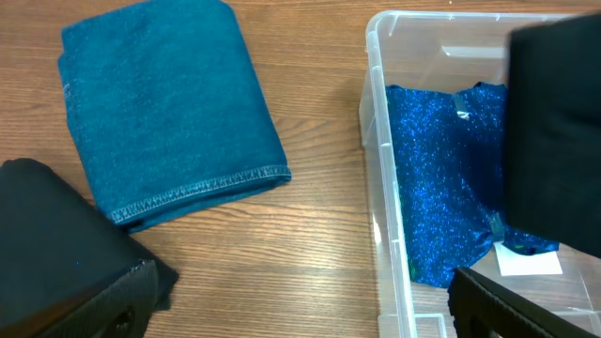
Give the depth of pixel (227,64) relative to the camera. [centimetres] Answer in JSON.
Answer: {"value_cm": 38.0}
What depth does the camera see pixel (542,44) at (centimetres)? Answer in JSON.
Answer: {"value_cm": 21.5}
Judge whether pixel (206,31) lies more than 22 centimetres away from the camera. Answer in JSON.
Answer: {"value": true}
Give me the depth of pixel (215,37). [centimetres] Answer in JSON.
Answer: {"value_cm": 39.3}
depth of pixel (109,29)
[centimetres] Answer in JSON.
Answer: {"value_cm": 38.5}
